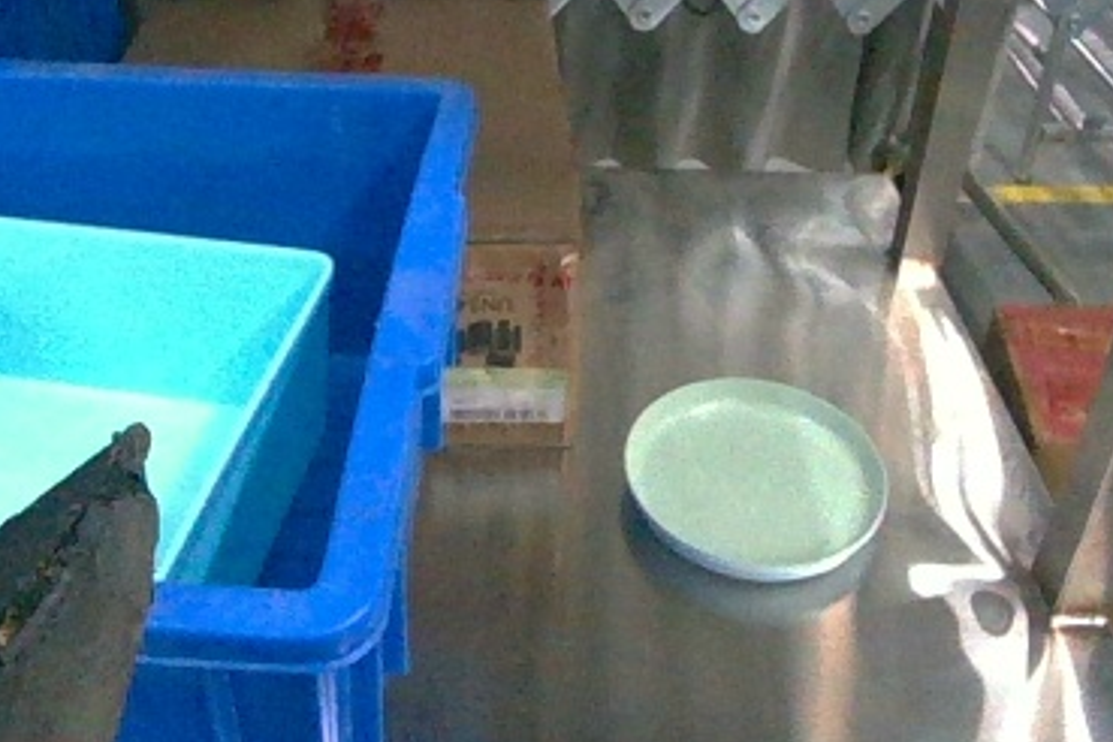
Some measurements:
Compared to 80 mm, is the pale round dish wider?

Yes

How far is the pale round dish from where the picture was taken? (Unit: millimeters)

864

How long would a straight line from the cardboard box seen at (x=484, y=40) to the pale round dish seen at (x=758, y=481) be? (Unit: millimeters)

461

